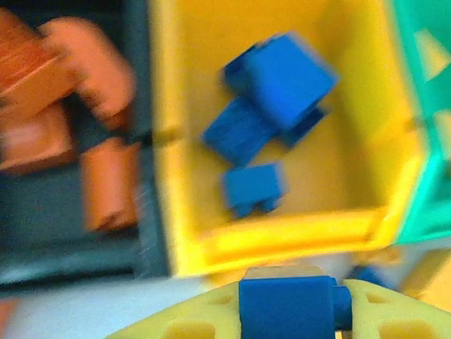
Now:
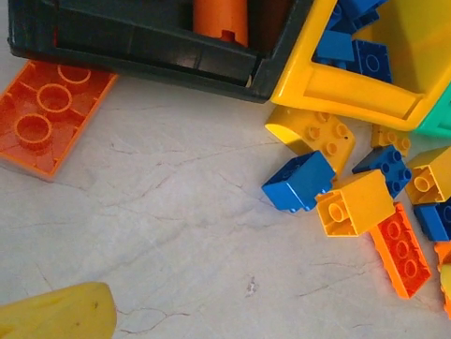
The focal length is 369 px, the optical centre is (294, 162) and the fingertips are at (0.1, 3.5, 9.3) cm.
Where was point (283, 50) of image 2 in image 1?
[151, 241]
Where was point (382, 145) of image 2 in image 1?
[363, 263]
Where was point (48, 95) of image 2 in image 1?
out of view
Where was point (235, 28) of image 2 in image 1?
[121, 206]
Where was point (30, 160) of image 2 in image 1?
out of view
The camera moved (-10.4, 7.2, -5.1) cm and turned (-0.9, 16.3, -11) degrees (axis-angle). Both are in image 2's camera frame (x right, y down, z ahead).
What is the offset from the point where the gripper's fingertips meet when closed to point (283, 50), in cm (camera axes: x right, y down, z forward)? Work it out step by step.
Same point in image 1: (151, 241)
Lens distortion: small
With the camera's turn undone = (151, 241) rotated by (0.9, -16.3, 11) degrees = (-3, 204)
Disparity in x = -3 - 283 = -286 px
Pixels from centre = -3 - 294 = -297 px
Depth = (focal length * move right - pixels from centre * move ahead) / disparity = (369 * (-10.4) - (-297) * (-5.1)) / (-286) = (-3837.6 - 1514.7) / (-286) = -5352.3 / (-286) = 18.7 cm
Right of the camera = (x - centre x) * depth / focal length = (283 - 294) * 18.7 / 369 = -0.6 cm
Down from the camera = (y - centre y) * depth / focal length = (50 - 162) * 18.7 / 369 = -5.7 cm
From the fingertips = (right, down, depth) - fingertips = (-0.6, -5.7, 18.7) - (0.1, 3.5, 9.3) = (-0.7, -9.2, 9.4) cm
Is that point where the fingertips would close? no
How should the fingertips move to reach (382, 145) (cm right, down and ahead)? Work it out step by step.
Same point in image 1: (363, 263)
Lens distortion: small
With the camera's turn undone = (363, 263) rotated by (0.9, -16.3, 11) degrees = (238, 257)
Disparity in x = 238 - 382 = -144 px
Pixels from centre = 238 - 294 = -56 px
Depth = (focal length * move right - pixels from centre * move ahead) / disparity = (369 * (-10.4) - (-56) * (-5.1)) / (-144) = (-3837.6 - 285.6) / (-144) = -4123.2 / (-144) = 28.6 cm
Right of the camera = (x - centre x) * depth / focal length = (382 - 294) * 28.6 / 369 = 6.8 cm
Down from the camera = (y - centre y) * depth / focal length = (145 - 162) * 28.6 / 369 = -1.3 cm
From the fingertips = (right, down, depth) - fingertips = (6.8, -1.3, 28.6) - (0.1, 3.5, 9.3) = (6.7, -4.8, 19.3) cm
Is that point where the fingertips would close? no
